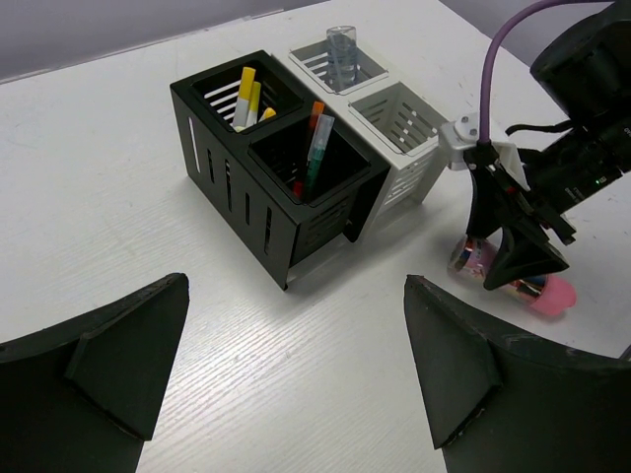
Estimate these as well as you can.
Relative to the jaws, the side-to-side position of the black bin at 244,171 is 1.9 inches to the left.
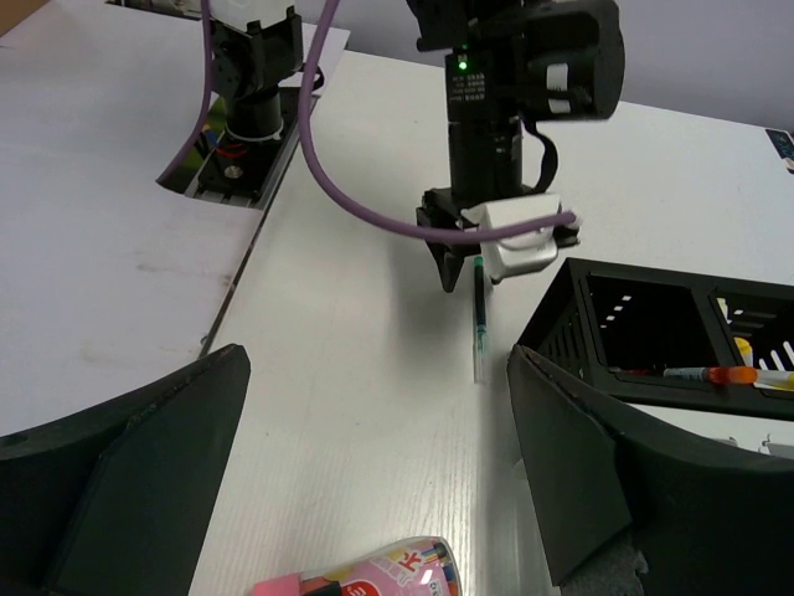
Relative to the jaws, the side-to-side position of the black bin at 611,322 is 6.8 inches to the right.
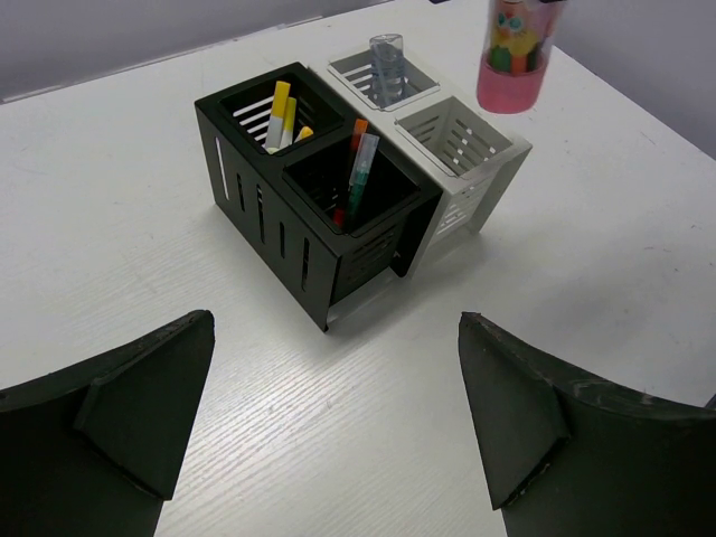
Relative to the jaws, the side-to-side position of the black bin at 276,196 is 1.9 inches to the left.
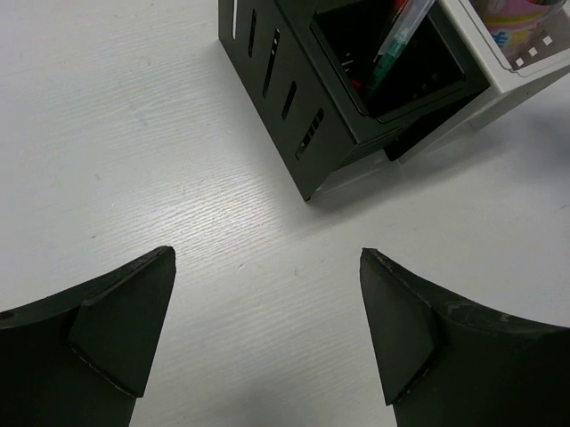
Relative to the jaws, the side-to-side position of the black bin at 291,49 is 0.5 inches to the right.
